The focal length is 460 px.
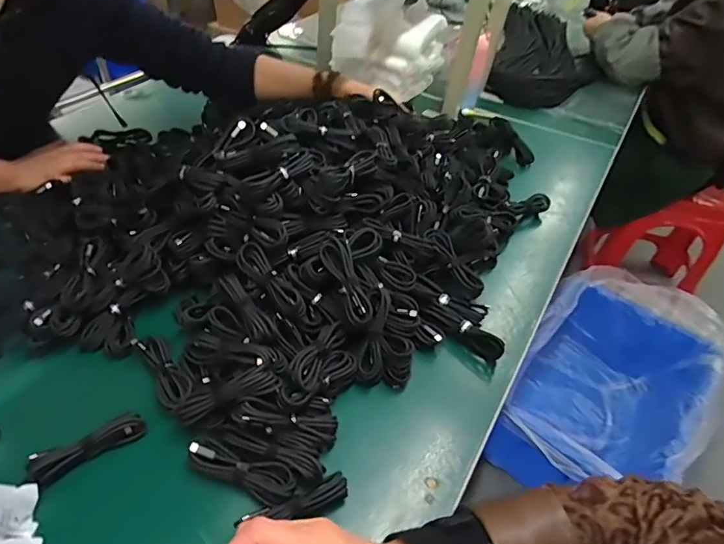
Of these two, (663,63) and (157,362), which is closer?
(157,362)

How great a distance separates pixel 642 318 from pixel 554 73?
74.1 centimetres

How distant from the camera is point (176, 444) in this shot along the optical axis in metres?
0.469

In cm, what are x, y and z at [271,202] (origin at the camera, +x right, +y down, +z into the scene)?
(-11.4, -8.4, 56.1)

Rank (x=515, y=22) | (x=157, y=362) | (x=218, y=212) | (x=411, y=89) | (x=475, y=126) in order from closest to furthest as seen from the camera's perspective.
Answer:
(x=157, y=362), (x=218, y=212), (x=475, y=126), (x=411, y=89), (x=515, y=22)

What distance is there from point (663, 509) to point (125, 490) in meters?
0.459

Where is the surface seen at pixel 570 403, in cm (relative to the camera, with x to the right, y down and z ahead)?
(60.9, 39.7, 144.9)

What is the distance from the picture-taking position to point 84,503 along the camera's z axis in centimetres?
40.6

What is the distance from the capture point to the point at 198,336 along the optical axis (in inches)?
20.37

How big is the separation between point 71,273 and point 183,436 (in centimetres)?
25.1

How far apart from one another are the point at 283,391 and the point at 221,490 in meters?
0.126

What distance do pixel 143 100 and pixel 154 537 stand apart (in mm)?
918

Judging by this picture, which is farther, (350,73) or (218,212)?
(350,73)

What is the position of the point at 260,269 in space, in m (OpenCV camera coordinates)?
(-0.125, -0.002, 0.548)

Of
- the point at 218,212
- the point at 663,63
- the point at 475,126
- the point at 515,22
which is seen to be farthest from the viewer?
the point at 515,22

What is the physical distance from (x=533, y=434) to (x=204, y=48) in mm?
1062

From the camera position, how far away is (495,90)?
1.152 m

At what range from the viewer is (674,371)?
141.6cm

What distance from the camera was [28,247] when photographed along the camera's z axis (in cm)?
60.7

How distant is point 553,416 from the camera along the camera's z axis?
1414 millimetres

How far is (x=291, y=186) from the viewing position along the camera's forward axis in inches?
22.85

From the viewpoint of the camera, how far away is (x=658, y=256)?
1.959 m

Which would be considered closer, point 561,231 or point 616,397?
point 561,231
